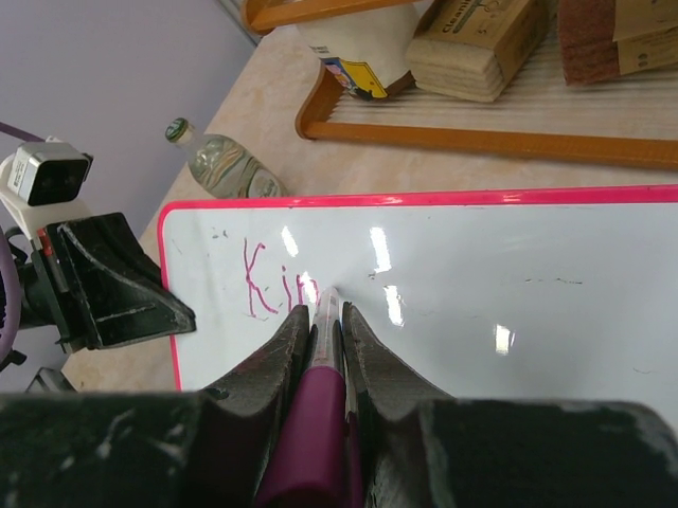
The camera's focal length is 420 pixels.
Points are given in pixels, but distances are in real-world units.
Let me check the distance from the spot at <18, 204> to the spot at <308, 288>. Reply in plain English.

The real-world distance between the spot at <18, 204> and the spot at <308, 288> is approximately 23.9 centimeters.

Do you see a pink marker anywhere? Yes or no?

Yes

Is it the case that the spot at <386, 173> is closer to the camera than the spot at <642, 344>? Yes or no?

No

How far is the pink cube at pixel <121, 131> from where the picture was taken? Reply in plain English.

I can't see the pink cube here.

Locate the small bottle and estimate the distance from the camera (cm).

<217, 164>, 44.3 centimeters

